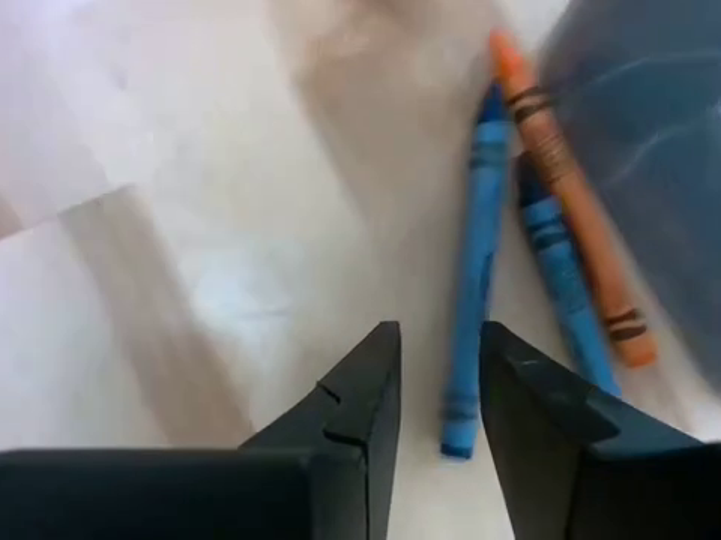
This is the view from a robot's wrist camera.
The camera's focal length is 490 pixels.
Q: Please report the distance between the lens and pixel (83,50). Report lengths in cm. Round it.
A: 12
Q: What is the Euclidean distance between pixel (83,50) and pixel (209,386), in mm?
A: 85
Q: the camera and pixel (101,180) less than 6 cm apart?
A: Nope
